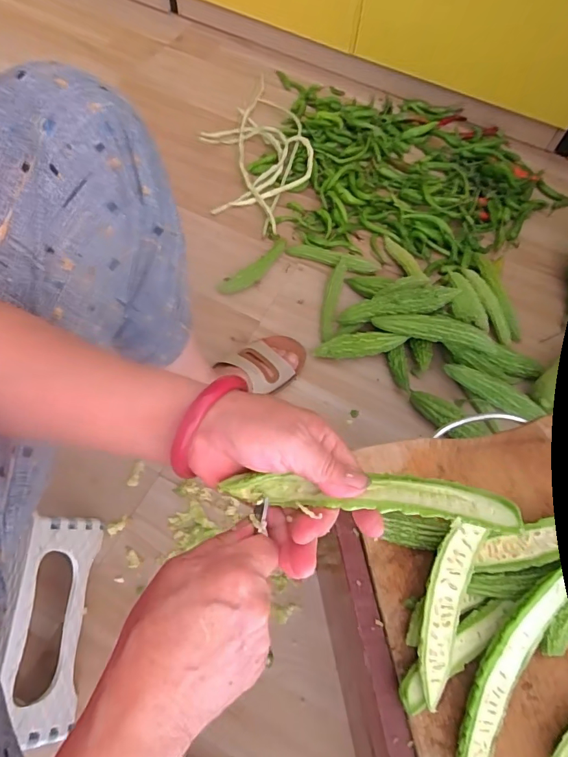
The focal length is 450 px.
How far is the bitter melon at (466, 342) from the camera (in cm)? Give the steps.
Opposite edges: (373, 317), (537, 374)
Actual span ≈ 28.2 cm
Apparent span = √((537 - 373)² + (374 - 317)²) = 174 px
Depth = focal length × actual span / apparent span = 450 × 28.2 / 174 = 72.9 cm
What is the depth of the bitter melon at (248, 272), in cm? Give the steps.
Opposite edges: (219, 291), (285, 241)
Actual span ≈ 15.3 cm
Apparent span = √((285 - 219)² + (291 - 241)²) = 83 px
Depth = focal length × actual span / apparent span = 450 × 15.3 / 83 = 83.0 cm
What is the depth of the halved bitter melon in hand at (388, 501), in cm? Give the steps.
Opposite edges: (225, 480), (518, 510)
Actual span ≈ 17.5 cm
Apparent span = √((518 - 225)² + (510 - 480)²) = 295 px
Depth = focal length × actual span / apparent span = 450 × 17.5 / 295 = 26.7 cm
